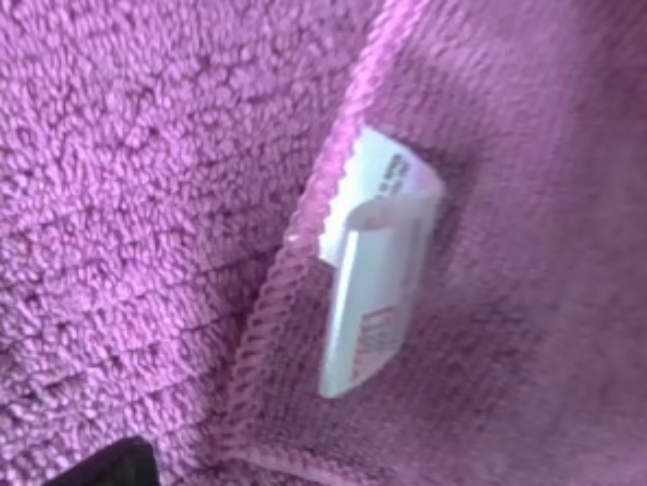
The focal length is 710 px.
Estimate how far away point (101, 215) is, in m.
0.103
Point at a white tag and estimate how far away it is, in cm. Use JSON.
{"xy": [392, 187], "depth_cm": 11.2}
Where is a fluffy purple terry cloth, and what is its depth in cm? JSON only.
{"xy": [71, 44], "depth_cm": 9.8}
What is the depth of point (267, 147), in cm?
10.8
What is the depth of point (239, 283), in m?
0.111
